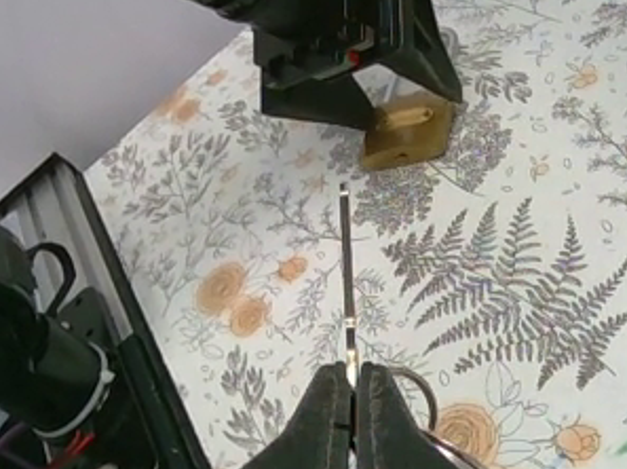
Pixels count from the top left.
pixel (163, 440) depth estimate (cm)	48.4
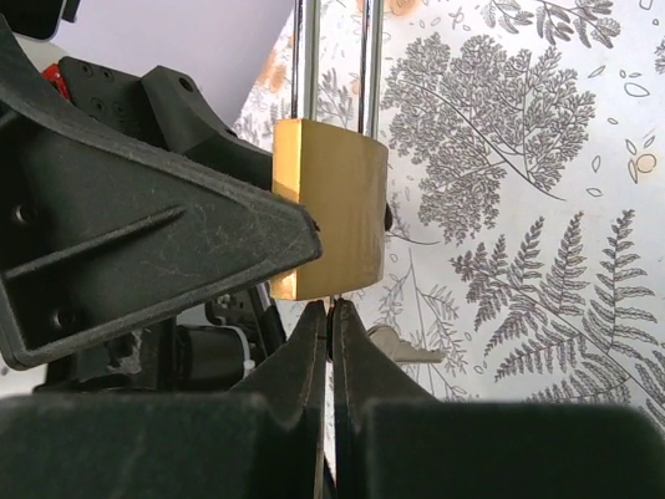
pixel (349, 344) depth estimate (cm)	10.6
